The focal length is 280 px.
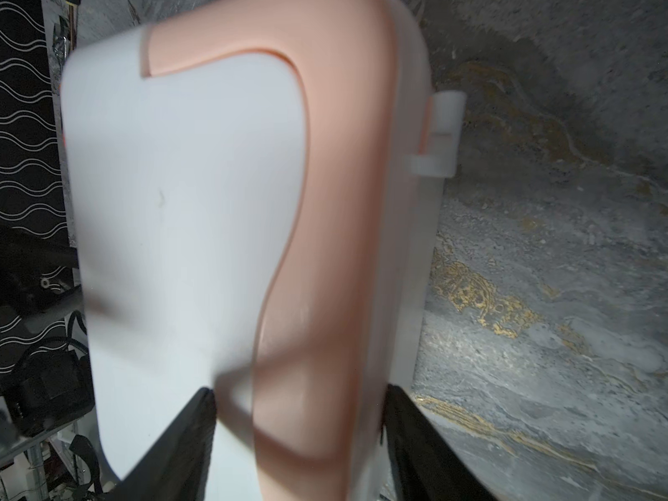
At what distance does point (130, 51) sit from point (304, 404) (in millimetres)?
114

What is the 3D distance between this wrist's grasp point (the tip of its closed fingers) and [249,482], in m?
0.033

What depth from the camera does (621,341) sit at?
0.173 meters

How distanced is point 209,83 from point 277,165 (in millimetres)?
29

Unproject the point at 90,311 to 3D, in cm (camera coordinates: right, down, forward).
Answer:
(-12.8, 3.0, 13.4)

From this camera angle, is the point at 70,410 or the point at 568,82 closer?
the point at 568,82

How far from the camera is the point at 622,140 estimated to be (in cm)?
15.9

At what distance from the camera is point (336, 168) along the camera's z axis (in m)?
0.063

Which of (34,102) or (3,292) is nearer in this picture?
(3,292)

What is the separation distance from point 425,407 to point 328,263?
20.6cm

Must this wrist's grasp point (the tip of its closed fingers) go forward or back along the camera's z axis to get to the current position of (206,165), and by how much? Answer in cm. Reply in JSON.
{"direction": "back", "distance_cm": 2.1}

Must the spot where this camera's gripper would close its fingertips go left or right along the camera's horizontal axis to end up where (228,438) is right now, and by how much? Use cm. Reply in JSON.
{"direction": "left", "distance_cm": 2.7}

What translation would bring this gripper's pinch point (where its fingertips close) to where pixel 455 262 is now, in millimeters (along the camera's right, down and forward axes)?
(91, -42, 106)

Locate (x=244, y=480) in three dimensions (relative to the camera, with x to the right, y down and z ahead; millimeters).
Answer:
(-32, 76, 98)

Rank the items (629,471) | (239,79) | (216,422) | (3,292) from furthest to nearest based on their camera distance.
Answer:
(629,471) → (3,292) → (216,422) → (239,79)

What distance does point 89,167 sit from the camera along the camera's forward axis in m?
0.101

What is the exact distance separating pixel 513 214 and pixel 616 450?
137 mm

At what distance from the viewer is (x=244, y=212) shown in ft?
0.240

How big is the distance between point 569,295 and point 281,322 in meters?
0.180

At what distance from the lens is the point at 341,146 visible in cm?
6.1

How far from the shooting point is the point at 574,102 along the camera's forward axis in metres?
0.164

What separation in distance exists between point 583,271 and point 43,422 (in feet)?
1.784

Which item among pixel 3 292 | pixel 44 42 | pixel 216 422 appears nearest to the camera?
pixel 216 422

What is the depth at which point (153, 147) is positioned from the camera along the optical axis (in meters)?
0.083

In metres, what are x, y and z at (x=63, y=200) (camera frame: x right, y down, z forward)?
(-0.569, -0.098, 0.525)

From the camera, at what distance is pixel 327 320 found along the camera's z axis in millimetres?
74

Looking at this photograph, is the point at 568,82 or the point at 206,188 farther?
the point at 568,82
